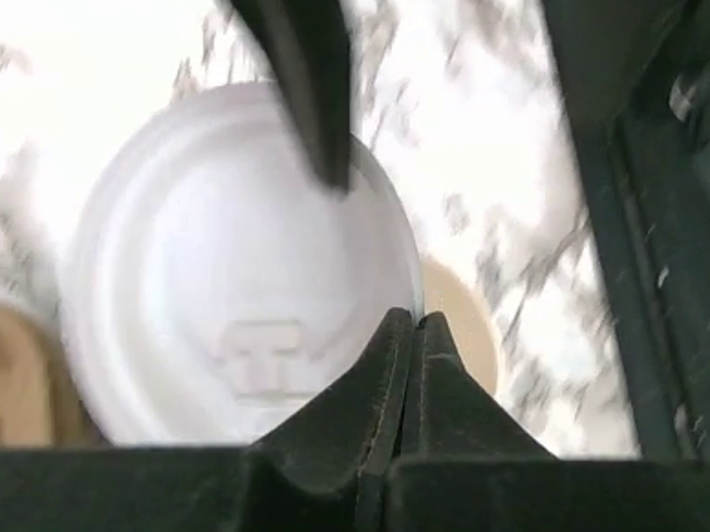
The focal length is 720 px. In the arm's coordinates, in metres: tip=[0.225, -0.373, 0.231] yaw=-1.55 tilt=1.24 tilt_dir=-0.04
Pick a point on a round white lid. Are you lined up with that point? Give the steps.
Round white lid: at (229, 286)
Spot straight below the gripper: (354, 433)
Gap right in the picture ≈ -0.042 m
Gap up in the picture ≈ 0.014 m
Picture right, in the arm's axes = (cos(yaw), sin(yaw)) = (cos(-1.55), sin(-1.55)) = (0.021, -1.000)
Picture up, in the arm's axes = (-sin(yaw), cos(yaw)) = (1.000, 0.021)
Move = gap right · picture right + gap up · picture up = -0.042 · (0.021, -1.000) + 0.014 · (1.000, 0.021) = (0.013, 0.042) m
Target = tip + move = (0.225, -0.373) + (0.013, 0.042) = (0.238, -0.331) m
Distance to move = √(0.013² + 0.042²) = 0.044 m
Lined up (within 0.02 m)? 0.044 ≥ 0.02, so no
